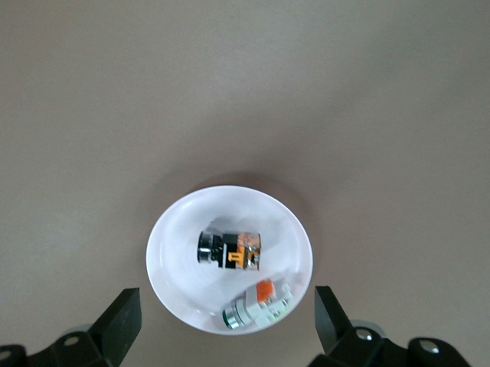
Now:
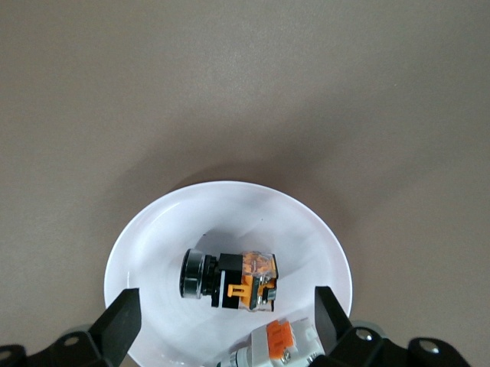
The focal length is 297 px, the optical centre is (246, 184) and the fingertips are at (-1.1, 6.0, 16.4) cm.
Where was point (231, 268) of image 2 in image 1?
[230, 242]
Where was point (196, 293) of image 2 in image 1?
[208, 260]
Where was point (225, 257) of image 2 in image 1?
[226, 236]
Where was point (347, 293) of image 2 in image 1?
[309, 260]
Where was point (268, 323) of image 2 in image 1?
[257, 282]
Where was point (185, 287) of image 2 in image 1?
[200, 255]
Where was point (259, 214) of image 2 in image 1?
[249, 207]
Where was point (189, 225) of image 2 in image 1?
[202, 215]
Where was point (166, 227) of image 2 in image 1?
[186, 217]
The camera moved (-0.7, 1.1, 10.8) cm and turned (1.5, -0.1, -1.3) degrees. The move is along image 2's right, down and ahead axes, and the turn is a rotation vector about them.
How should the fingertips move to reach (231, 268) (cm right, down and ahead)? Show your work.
Same point in image 1: (230, 242)
Lens distortion: small, but the shift is too small to rely on once the turn is undone
Estimated depth ≈ 20.7 cm
Right of the camera = (x - centre x) × depth / focal length = (231 - 246) × 20.7 / 297 = -1.0 cm
Down from the camera = (y - centre y) × depth / focal length = (268 - 184) × 20.7 / 297 = 5.9 cm
Offset = (right, down, depth) - fingertips = (-1.0, 5.9, 20.7) - (-1.1, 6.0, 16.4) = (0.1, -0.1, 4.3) cm
Between the fingers? no
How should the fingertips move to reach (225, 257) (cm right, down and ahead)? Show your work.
Same point in image 1: (226, 236)
Lens distortion: small, but the shift is too small to rely on once the turn is undone
Estimated depth ≈ 22.1 cm
Right of the camera = (x - centre x) × depth / focal length = (225 - 246) × 22.1 / 297 = -1.6 cm
Down from the camera = (y - centre y) × depth / focal length = (257 - 184) × 22.1 / 297 = 5.4 cm
Offset = (right, down, depth) - fingertips = (-1.6, 5.4, 22.1) - (-1.1, 6.0, 16.4) = (-0.5, -0.6, 5.7) cm
Between the fingers? no
